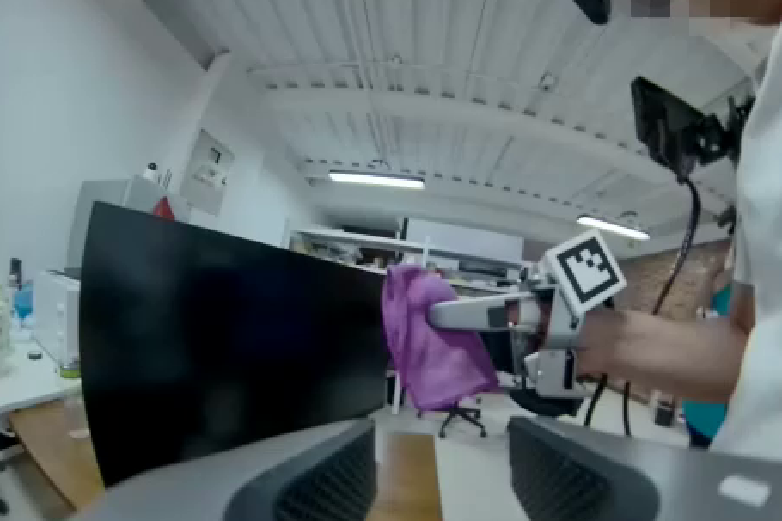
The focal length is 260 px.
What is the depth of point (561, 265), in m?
0.215
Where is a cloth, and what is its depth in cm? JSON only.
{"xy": [442, 368], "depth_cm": 22.8}
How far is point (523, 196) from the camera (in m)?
3.248
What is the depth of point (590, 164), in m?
2.261
